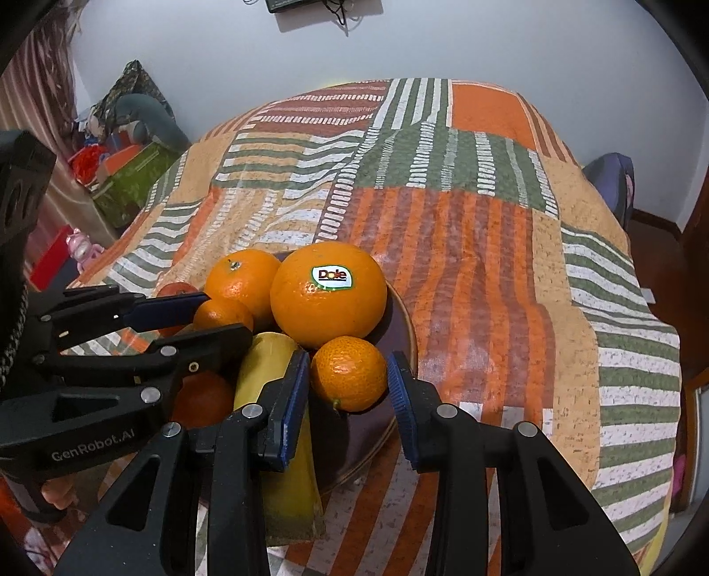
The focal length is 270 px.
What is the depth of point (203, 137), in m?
0.379
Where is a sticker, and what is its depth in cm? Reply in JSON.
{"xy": [328, 277], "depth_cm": 13.4}
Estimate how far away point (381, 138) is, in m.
0.284
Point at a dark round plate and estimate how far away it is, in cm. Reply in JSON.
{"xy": [345, 441], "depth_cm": 11.4}
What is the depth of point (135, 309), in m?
0.117
